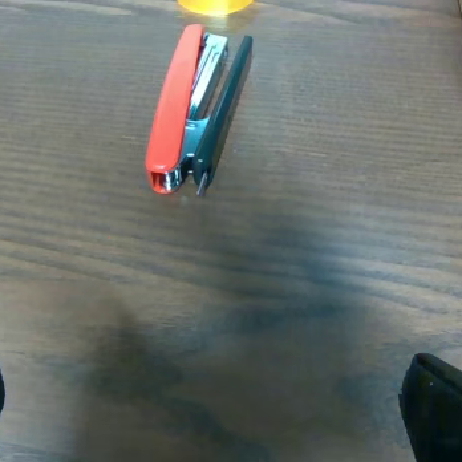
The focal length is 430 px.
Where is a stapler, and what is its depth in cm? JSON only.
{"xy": [187, 130], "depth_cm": 20.4}
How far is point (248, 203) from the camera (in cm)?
20.5
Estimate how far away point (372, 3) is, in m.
0.269
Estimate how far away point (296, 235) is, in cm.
19.6
